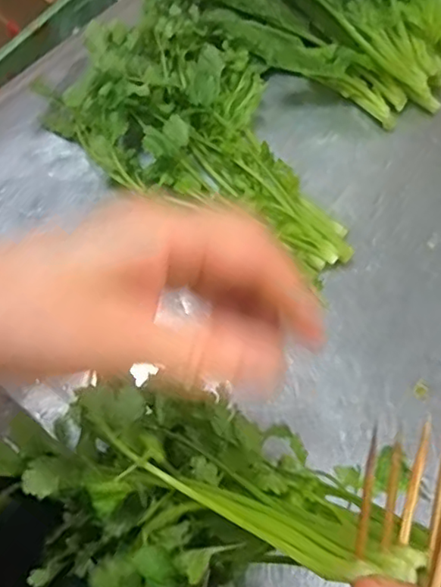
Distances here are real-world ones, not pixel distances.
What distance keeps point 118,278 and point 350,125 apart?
1.169ft

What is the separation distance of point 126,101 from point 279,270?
0.272 m

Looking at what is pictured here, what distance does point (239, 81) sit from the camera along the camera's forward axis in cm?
46.9

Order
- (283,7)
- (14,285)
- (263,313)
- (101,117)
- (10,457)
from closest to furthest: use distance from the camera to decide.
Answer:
(14,285) → (263,313) → (10,457) → (101,117) → (283,7)

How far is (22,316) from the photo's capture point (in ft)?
0.587

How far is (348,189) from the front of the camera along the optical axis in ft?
1.509

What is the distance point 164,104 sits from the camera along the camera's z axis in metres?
0.453

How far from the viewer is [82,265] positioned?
18.2 centimetres

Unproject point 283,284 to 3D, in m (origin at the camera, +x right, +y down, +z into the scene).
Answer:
(0.022, -0.003, 0.211)

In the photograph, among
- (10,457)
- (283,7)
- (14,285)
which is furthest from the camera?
(283,7)

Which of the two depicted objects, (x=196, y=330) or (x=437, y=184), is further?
(x=437, y=184)

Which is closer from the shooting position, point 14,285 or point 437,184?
point 14,285

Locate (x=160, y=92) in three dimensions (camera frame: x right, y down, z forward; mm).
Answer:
(-44, -149, 445)

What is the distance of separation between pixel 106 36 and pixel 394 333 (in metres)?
0.322

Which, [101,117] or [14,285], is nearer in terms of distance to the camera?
[14,285]

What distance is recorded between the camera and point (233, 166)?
0.441 m

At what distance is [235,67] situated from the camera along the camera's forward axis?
1.534 ft

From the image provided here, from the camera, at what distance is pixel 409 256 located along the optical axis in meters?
0.442

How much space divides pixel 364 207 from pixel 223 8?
19.6 centimetres

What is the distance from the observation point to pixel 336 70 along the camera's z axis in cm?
45.8

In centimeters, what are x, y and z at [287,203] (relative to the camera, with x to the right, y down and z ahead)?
(4.8, -6.5, 43.4)

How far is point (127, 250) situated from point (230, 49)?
330mm

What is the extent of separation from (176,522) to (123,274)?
15.5cm
